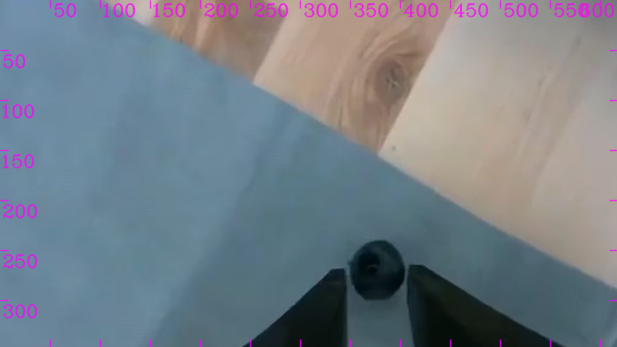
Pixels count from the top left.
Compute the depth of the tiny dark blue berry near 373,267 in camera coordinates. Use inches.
~4.5 inches
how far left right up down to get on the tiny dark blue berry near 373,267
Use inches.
0.0 inches to the left and 0.1 inches up
